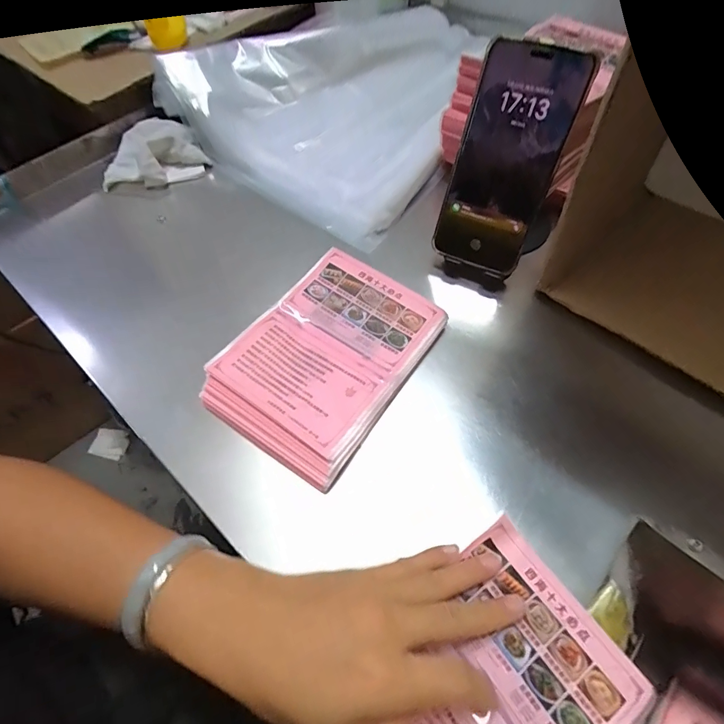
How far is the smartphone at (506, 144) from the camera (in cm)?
33.1
